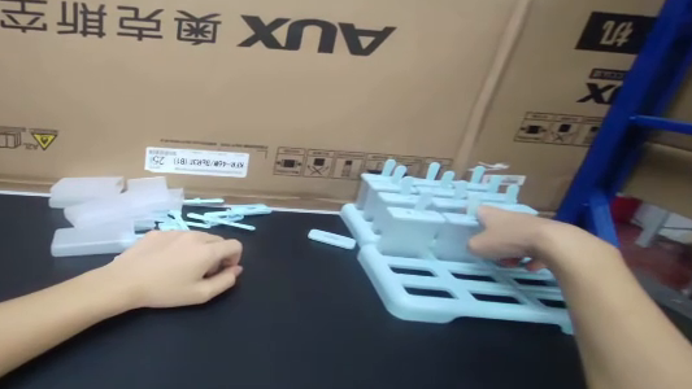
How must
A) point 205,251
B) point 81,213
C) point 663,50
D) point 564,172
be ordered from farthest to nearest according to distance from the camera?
1. point 564,172
2. point 663,50
3. point 81,213
4. point 205,251

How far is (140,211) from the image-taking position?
1.521 feet

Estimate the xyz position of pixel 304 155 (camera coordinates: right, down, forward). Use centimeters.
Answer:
(-5.7, -7.1, 58.8)

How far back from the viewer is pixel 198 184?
56.3 cm

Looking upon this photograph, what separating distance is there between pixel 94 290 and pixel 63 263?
0.125 m

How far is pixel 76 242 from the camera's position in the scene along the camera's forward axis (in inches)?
15.43

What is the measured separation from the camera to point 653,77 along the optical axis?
25.66 inches

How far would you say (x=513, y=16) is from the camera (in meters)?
0.564

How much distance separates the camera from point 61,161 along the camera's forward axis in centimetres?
48.0

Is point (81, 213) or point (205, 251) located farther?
point (81, 213)

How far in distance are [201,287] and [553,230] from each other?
300 mm

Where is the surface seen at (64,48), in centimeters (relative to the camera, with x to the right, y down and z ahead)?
(-33.1, -23.1, 40.2)

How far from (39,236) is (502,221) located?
521 millimetres

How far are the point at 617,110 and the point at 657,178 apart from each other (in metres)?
0.135

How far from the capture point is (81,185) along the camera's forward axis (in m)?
0.480

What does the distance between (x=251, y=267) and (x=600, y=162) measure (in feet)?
1.801

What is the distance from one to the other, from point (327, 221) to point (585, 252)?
30.1 cm

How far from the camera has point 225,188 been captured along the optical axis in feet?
1.917

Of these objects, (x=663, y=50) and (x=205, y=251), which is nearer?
(x=205, y=251)

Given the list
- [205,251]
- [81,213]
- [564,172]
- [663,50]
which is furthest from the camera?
[564,172]

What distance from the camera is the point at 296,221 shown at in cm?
59.3

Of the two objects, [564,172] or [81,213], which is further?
[564,172]

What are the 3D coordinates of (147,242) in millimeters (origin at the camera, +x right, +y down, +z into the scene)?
(-177, 62, 355)
